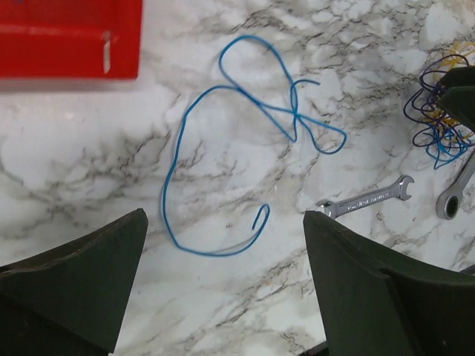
hand lateral shift for the small combination wrench located at (335, 209):
right by 0.099 meters
